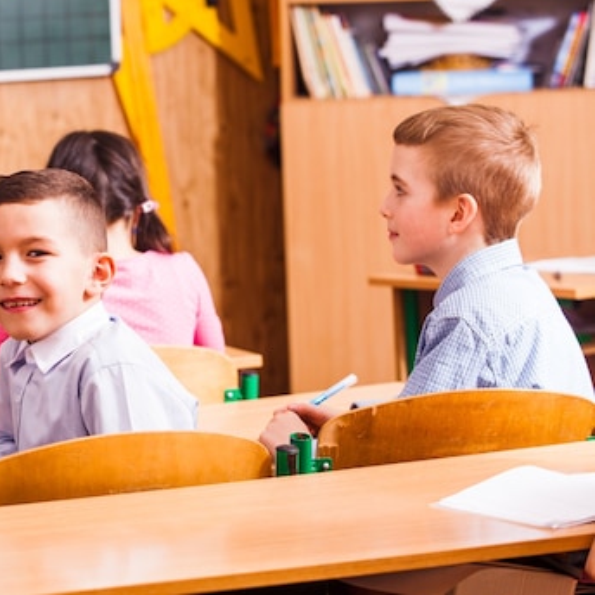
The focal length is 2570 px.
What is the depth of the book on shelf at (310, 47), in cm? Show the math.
Edges: (296, 6), (321, 99)
True size: about 30.0 cm
Size in the image = sqrt((321 - 296)^2 + (99 - 6)^2) = 96 px
Distance = focal length * true size / size in the image = 2570 * 30.0 / 96 = 803.1 cm
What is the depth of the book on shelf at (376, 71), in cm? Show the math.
Edges: (365, 40), (386, 95)
True size: about 18.5 cm
Size in the image = sqrt((386 - 365)^2 + (95 - 40)^2) = 59 px
Distance = focal length * true size / size in the image = 2570 * 18.5 / 59 = 805.8 cm
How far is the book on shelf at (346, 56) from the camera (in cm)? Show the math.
Edges: (329, 14), (365, 97)
True size: about 28.4 cm
Size in the image = sqrt((365 - 329)^2 + (97 - 14)^2) = 90 px
Distance = focal length * true size / size in the image = 2570 * 28.4 / 90 = 811.0 cm
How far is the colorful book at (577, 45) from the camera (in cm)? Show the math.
Edges: (594, 2), (568, 86)
True size: about 27.7 cm
Size in the image = sqrt((594 - 568)^2 + (86 - 2)^2) = 88 px
Distance = focal length * true size / size in the image = 2570 * 27.7 / 88 = 809.0 cm
